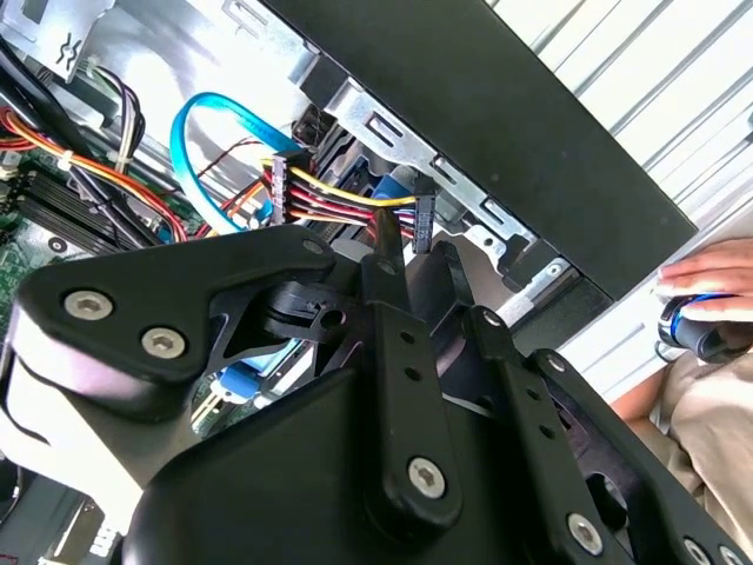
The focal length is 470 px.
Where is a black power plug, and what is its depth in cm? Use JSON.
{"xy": [422, 225], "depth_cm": 15.1}
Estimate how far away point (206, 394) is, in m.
0.387
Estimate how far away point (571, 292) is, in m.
0.165
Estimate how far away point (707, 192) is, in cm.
33.6
